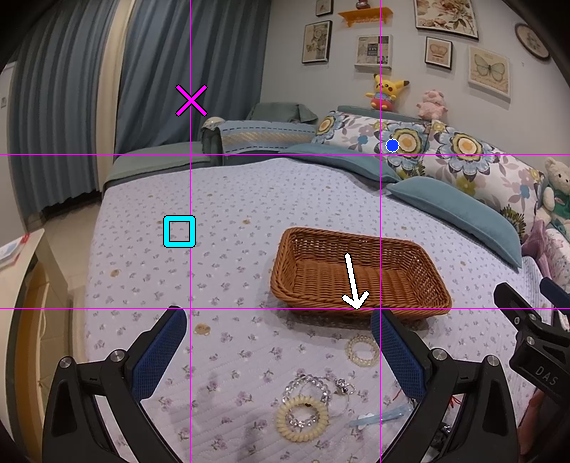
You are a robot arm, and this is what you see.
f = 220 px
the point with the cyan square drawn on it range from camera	48 cm
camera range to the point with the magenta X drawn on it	175 cm
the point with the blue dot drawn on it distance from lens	93 cm
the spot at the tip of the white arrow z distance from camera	27 cm
